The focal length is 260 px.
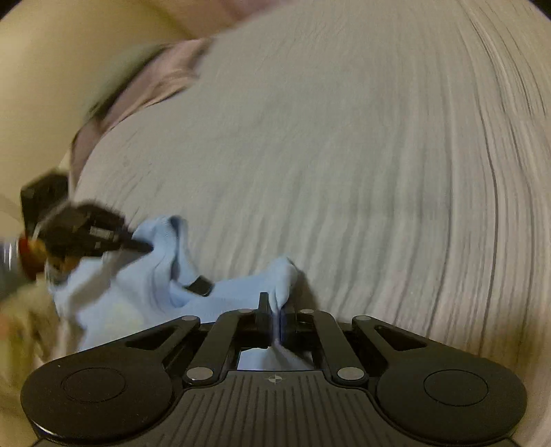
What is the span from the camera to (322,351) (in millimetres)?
68

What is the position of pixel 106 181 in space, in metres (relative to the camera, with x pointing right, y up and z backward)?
(-0.353, 0.119, -0.434)

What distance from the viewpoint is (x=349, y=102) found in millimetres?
159

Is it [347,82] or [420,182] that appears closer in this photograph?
[420,182]

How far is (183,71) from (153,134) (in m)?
0.29

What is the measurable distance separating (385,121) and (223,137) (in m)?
0.15

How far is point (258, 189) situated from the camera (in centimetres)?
17.1

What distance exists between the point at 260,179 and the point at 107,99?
0.79 m

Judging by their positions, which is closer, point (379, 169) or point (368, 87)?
point (379, 169)

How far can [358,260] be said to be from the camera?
0.12 meters

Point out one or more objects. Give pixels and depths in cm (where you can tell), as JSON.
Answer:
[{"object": "green pillow", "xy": [117, 73], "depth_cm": 58.0}, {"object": "sweatshirt", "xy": [241, 292]}]

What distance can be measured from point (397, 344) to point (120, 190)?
1.469 feet

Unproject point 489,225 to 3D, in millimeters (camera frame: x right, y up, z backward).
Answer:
(94, 6, -86)

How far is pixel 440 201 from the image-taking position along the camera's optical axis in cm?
10.4

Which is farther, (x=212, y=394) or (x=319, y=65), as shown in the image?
(x=319, y=65)

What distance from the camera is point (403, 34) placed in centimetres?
15.8

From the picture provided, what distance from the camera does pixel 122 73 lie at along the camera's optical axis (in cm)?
57.5

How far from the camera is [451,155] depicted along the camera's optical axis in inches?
4.20
